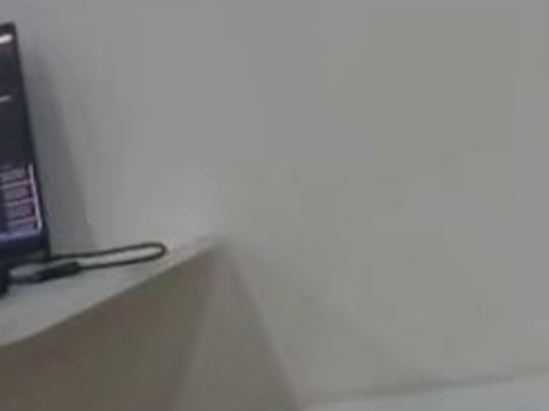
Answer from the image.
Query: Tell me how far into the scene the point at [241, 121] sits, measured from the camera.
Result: The z-distance from the camera to the point at [241, 121] is 80.8 centimeters.
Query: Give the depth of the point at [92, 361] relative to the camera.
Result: The scene depth at the point at [92, 361] is 89.2 centimeters.
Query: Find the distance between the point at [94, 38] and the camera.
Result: The camera sees the point at [94, 38] at a depth of 86.5 centimeters.
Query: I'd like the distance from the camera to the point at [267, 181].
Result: The camera is separated from the point at [267, 181] by 80.2 centimeters.
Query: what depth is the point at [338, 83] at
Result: The point at [338, 83] appears at a camera distance of 76.7 centimeters.
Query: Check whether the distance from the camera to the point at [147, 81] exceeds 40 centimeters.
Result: yes
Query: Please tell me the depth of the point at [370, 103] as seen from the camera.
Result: The point at [370, 103] lies at roughly 75.7 centimeters from the camera.
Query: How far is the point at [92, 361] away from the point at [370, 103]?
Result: The estimated distance from the point at [370, 103] to the point at [92, 361] is 44.7 centimeters.
